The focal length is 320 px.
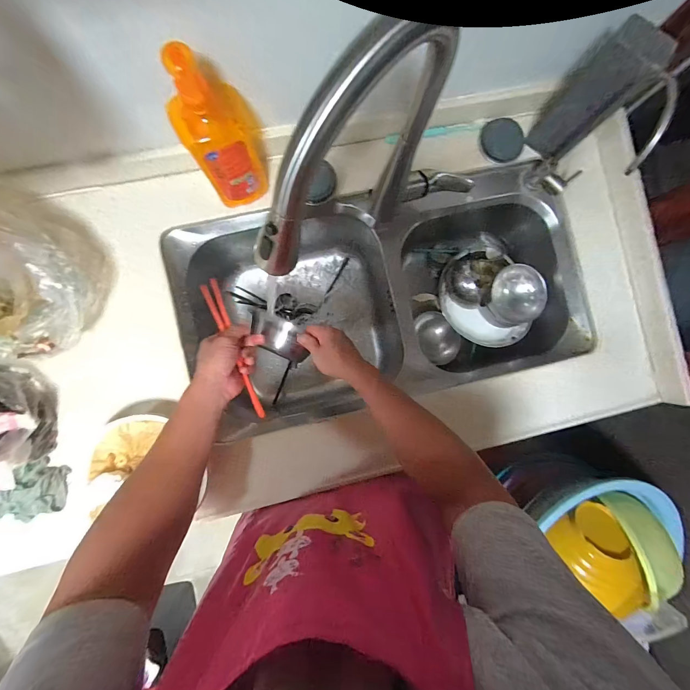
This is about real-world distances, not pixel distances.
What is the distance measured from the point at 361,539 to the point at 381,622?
0.450ft

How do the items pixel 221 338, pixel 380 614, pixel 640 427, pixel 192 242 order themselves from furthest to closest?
pixel 640 427, pixel 192 242, pixel 221 338, pixel 380 614

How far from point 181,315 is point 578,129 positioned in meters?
0.746

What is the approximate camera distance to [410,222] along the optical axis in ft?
2.061

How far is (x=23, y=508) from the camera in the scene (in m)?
0.537

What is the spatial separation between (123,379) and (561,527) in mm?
893

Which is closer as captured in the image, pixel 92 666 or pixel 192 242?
pixel 92 666

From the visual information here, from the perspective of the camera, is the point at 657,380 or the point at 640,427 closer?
the point at 657,380

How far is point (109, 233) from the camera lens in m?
0.572

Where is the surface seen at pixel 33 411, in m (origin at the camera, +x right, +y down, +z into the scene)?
(-0.489, 0.105, 0.516)

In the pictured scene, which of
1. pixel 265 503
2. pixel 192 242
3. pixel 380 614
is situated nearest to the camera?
pixel 380 614

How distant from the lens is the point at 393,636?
202mm

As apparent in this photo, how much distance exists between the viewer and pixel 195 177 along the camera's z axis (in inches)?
23.20

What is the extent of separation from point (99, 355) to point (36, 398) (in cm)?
10.6

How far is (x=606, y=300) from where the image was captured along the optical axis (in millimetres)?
662

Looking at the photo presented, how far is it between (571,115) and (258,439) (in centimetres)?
75.3

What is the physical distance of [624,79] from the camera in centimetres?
43.2

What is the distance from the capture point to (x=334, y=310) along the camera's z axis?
802 mm

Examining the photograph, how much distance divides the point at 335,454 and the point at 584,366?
19.95 inches

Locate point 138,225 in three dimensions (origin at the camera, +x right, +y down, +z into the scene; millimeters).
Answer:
(-366, -212, 583)

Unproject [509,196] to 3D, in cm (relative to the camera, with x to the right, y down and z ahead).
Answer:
(32.5, -29.2, 62.6)

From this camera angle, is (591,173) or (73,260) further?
(591,173)

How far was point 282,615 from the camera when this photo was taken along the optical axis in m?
0.202
